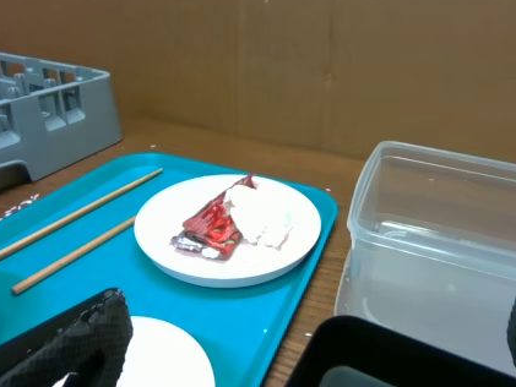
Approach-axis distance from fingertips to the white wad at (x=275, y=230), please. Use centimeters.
27.9 cm in the pointing direction.
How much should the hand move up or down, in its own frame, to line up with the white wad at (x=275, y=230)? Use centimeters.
Shift 16.5 cm down.
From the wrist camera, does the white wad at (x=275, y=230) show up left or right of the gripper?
left
